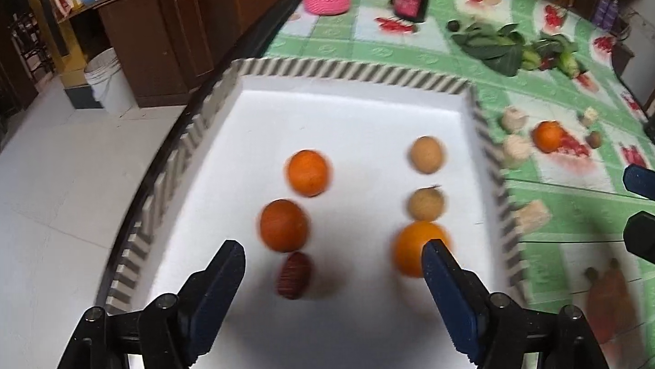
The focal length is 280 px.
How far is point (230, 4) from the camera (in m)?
1.108
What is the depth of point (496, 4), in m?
0.442
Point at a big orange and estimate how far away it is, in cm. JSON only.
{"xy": [408, 245], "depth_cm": 14.5}
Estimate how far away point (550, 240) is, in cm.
17.0
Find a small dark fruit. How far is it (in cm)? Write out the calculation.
Position in the image: (294, 278)
Edge pixels: (280, 270), (310, 281)
Apparent size = sqrt((310 - 280)^2 + (281 - 270)^2) = 32 px
Physical size: about 1.8 cm
Distance from the camera = focal length * physical size / apparent size = 280 * 1.8 / 32 = 15.8 cm
